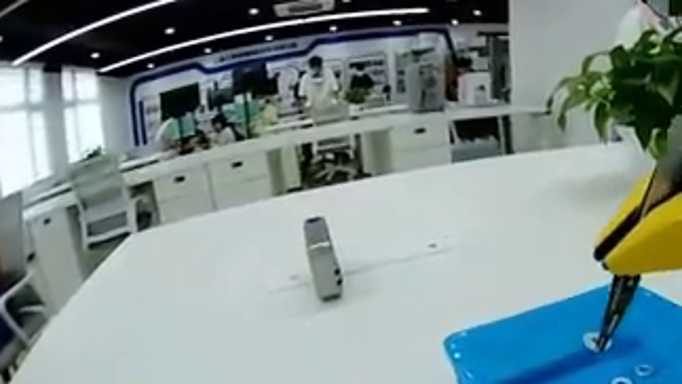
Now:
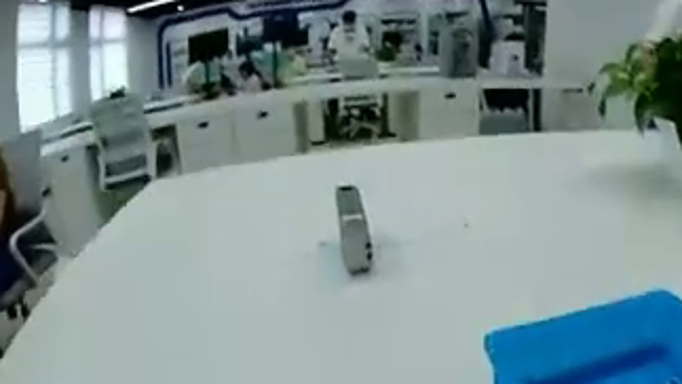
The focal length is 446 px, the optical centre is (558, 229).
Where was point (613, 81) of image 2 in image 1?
[571, 93]
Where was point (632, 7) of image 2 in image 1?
[592, 26]
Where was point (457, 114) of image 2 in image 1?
[428, 149]
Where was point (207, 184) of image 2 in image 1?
[184, 230]
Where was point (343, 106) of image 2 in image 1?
[316, 151]
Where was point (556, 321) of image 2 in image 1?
[515, 317]
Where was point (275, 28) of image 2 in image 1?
[245, 79]
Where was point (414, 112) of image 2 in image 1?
[387, 151]
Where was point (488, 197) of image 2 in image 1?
[456, 218]
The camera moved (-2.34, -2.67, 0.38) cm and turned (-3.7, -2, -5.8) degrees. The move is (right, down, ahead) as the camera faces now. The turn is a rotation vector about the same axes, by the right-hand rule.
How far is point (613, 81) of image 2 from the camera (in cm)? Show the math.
Same point in image 1: (571, 93)
Lens distortion: too large to triangulate
Depth ≈ 77.1 cm
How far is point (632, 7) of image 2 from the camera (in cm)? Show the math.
Same point in image 1: (592, 26)
Lens distortion: too large to triangulate
Depth ≈ 285.0 cm
